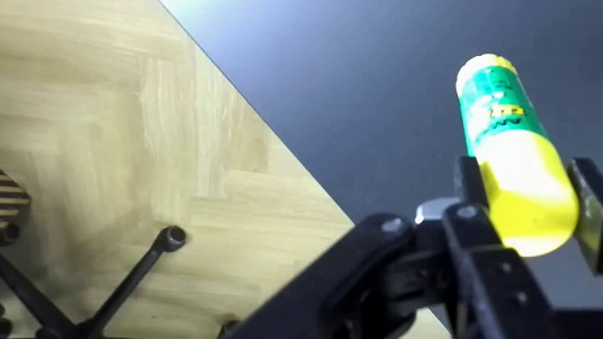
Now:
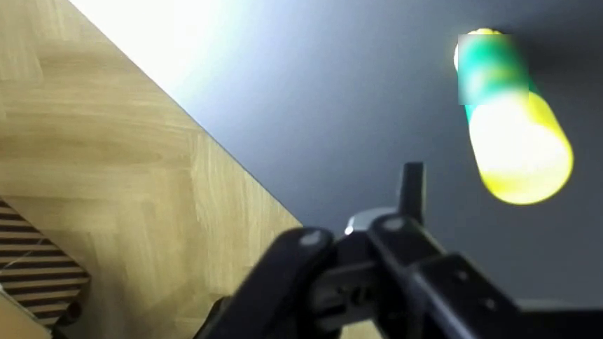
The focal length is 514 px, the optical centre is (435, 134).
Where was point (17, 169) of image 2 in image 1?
out of view
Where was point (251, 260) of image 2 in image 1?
[199, 190]
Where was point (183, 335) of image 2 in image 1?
[126, 261]
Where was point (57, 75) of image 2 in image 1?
out of view
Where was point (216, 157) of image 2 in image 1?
[167, 83]
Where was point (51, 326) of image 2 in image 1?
out of view
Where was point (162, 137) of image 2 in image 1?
[110, 58]
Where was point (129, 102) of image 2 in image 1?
[77, 19]
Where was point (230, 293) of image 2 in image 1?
[177, 221]
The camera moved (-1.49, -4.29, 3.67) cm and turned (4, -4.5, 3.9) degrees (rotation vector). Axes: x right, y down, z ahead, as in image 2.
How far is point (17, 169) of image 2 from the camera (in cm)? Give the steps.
Match in image 1: out of view, so can't triangulate
Depth ≈ 109.1 cm
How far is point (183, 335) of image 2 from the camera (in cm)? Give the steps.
Match in image 1: (126, 261)
Lens distortion: small
Without the rotation = (126, 261) rotated by (-4, 4.5, -3.9) degrees = (183, 313)
Disparity in y = 313 - 335 = -22 px
Pixels from centre = 313 - 134 = 179 px
Depth = (focal length * move down - pixels from centre * move ahead) / disparity = (514 * (-4.29) - 179 * 3.67) / (-22) = (-2205.06 - 656.93) / (-22) = -2861.99 / (-22) = 130.1 cm
